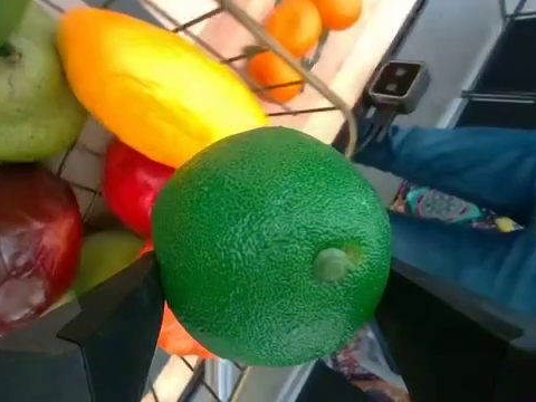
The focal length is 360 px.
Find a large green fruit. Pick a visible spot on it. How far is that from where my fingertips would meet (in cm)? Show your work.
Where the fingertips would meet: at (265, 267), depth ≈ 11.0 cm
Large green fruit: at (271, 228), depth ≈ 7.9 cm
Ahead = object depth - fingertip depth = 7.9 - 11.0 = -3.1 cm
Right of the fingertips ≈ -0.1 cm
Down from the fingertips ≈ -1.4 cm
Distance = √(ahead² + right² + down²) = √((-3.1)² + (-0.1)² + (-1.4)²) = 3.4 cm
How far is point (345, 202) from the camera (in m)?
0.082
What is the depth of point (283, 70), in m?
0.264
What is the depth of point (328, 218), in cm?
8.0
